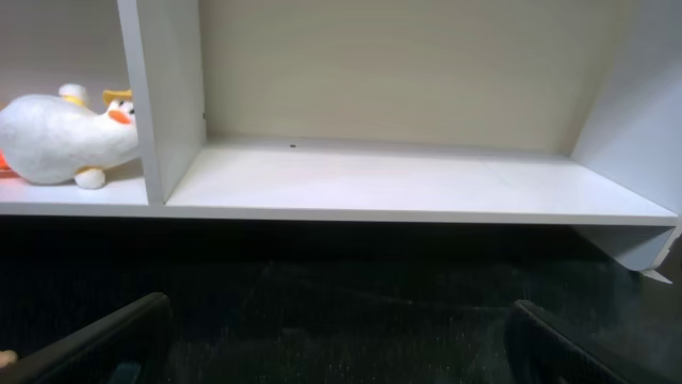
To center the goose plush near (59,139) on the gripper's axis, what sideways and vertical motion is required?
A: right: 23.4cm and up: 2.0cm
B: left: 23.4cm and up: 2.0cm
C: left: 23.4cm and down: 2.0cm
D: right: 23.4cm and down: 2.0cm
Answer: C
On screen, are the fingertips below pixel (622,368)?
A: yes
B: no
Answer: B
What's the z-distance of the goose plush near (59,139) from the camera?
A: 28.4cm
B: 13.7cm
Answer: A
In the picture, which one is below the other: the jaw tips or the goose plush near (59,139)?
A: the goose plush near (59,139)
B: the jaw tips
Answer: B
